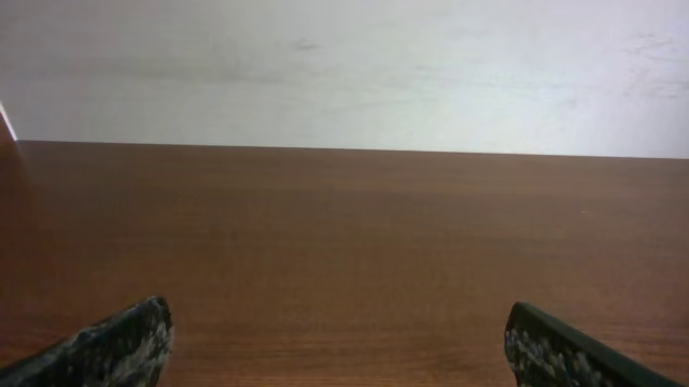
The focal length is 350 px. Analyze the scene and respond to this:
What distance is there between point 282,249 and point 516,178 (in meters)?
0.39

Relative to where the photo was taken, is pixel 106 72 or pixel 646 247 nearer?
pixel 646 247

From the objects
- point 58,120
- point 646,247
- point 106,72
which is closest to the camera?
point 646,247

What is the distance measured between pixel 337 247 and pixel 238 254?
107mm

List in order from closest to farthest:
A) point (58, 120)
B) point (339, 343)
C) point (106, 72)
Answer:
point (339, 343) → point (106, 72) → point (58, 120)

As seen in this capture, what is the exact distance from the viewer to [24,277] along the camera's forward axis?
33.4 centimetres

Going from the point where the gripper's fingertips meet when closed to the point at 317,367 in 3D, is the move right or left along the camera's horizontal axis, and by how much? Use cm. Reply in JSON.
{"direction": "left", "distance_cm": 2.1}

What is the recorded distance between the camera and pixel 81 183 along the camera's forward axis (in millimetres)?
494

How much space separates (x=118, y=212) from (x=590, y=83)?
0.74 metres

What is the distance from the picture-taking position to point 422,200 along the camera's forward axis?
1.595 feet

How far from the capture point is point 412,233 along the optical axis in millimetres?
420

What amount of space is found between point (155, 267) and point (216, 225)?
0.09 metres

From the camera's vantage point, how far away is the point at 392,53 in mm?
553

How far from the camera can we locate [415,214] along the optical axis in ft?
1.49

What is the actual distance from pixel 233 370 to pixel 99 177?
406mm

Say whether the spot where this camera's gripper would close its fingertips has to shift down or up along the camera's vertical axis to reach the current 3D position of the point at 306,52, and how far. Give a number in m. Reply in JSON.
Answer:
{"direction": "up", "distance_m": 0.259}

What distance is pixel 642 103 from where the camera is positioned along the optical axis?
0.60m

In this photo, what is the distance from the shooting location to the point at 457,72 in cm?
56.9

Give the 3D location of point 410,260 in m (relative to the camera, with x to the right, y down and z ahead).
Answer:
(0.070, 0.072, 0.377)

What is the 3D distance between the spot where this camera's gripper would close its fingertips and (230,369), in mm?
211

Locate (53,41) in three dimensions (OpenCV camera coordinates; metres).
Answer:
(-0.455, -0.239, 0.540)

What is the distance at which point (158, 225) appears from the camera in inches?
16.33

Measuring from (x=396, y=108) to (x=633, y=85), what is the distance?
15.69 inches

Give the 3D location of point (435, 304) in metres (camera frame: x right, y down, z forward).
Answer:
(0.084, 0.103, 0.325)

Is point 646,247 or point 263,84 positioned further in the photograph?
point 263,84

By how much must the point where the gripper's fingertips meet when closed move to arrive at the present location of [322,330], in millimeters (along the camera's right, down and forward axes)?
(-18, 82, 200)

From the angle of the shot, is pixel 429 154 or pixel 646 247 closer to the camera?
pixel 646 247
